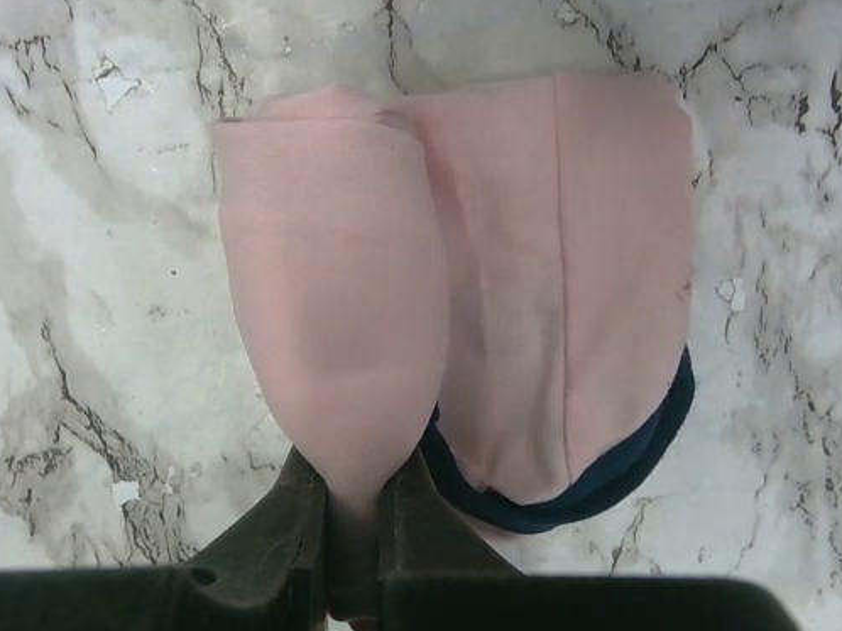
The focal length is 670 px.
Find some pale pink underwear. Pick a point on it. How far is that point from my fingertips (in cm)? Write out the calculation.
Where the fingertips would meet: at (366, 451), depth ≈ 14.9 cm
Pale pink underwear: at (469, 251), depth ≈ 12.8 cm
Ahead = object depth - fingertip depth = 12.8 - 14.9 = -2.1 cm
Right of the fingertips ≈ 2.1 cm
Down from the fingertips ≈ -4.1 cm
Distance = sqrt(ahead^2 + right^2 + down^2) = sqrt((-2.1)^2 + 2.1^2 + (-4.1)^2) = 5.1 cm
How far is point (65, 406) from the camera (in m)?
0.159
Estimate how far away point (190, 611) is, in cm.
3.6
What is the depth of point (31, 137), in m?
0.145
